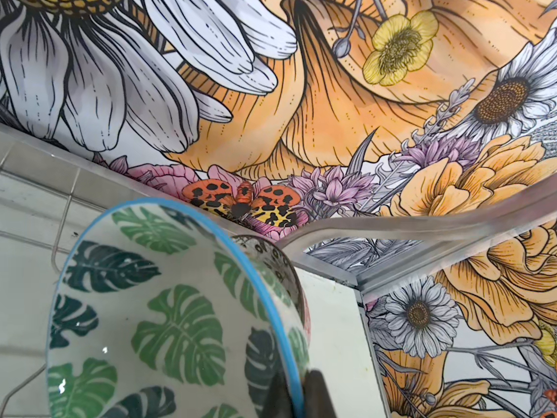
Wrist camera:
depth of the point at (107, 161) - 326 mm.
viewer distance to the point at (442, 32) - 259 mm.
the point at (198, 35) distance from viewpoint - 240 mm.
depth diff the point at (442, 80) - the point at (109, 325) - 142 mm.
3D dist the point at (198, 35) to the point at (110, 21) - 57 mm.
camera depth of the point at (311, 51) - 259 mm.
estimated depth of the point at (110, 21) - 228 mm.
